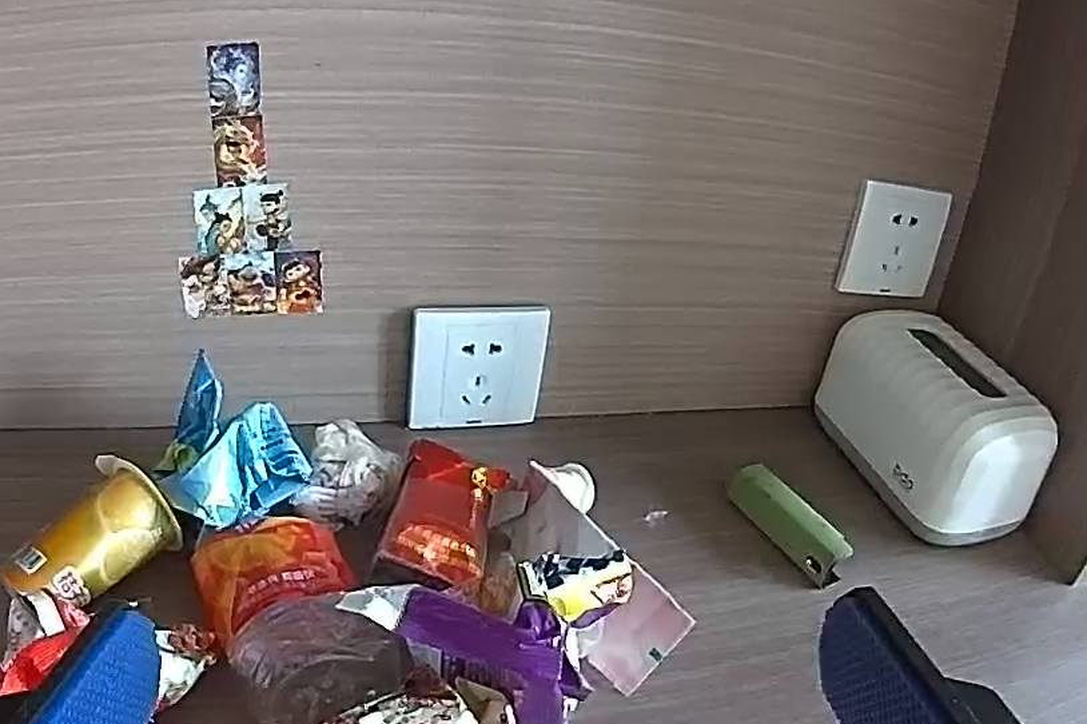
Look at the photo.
1. With 12 o'clock as straight ahead, which is closer to the direction of the crumpled blue foil wrapper seen at <233, 454> for a viewer at the camera looking where it looks: 9 o'clock or 3 o'clock?
9 o'clock
2. If the purple wrapper seen at <486, 641> and the yellow plastic cup swapped places, which way would the purple wrapper seen at <486, 641> have to move across the image, right or left?
left
3. Which side of the purple wrapper seen at <486, 641>, left or right in the image, would need padding to protect it from a sideways knock against the crumpled blue foil wrapper seen at <233, 454>?
left
4. In the horizontal range covered by the white wall socket and the yellow plastic cup, is the yellow plastic cup at the right or left end?
left
